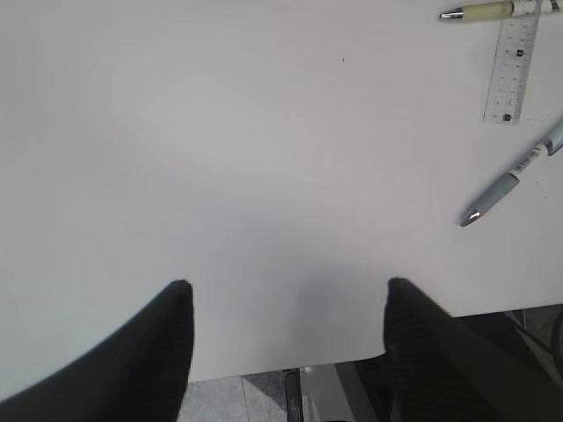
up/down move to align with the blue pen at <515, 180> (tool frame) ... 4 cm down.
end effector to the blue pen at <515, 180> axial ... 23 cm.
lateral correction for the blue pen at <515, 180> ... 18 cm right.
